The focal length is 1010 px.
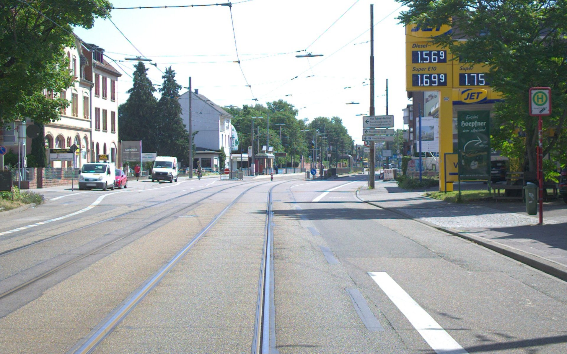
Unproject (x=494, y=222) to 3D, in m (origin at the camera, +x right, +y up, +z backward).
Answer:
(5.51, -1.26, -26.16)

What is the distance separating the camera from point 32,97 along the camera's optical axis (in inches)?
1488

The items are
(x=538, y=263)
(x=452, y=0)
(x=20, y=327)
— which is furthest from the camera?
(x=452, y=0)

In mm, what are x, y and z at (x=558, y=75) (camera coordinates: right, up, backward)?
(9049, 3173, -33076)

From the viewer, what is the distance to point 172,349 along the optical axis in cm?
842

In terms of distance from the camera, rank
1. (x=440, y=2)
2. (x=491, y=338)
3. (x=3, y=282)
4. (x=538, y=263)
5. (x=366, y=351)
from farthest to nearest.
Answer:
1. (x=440, y=2)
2. (x=538, y=263)
3. (x=3, y=282)
4. (x=491, y=338)
5. (x=366, y=351)

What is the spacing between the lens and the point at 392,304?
36.9 feet

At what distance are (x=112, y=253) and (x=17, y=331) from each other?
338 inches

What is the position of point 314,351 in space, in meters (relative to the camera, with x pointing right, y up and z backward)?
(0.28, -1.47, -8.39)

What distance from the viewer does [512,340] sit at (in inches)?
353

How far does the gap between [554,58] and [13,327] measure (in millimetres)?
25575

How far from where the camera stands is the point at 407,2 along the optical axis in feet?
116

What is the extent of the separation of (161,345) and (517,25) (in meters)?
24.3

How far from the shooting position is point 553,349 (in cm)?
856

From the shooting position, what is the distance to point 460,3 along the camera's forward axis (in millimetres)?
31169

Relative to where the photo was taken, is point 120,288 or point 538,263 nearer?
point 120,288

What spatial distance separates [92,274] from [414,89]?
102 ft

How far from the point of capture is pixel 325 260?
54.0 ft

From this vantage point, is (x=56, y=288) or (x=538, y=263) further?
(x=538, y=263)

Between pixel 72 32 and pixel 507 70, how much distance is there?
16.7 meters

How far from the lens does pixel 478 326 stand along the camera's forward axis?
388 inches

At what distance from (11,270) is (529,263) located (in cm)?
798

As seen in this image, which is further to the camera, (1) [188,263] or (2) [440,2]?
(2) [440,2]
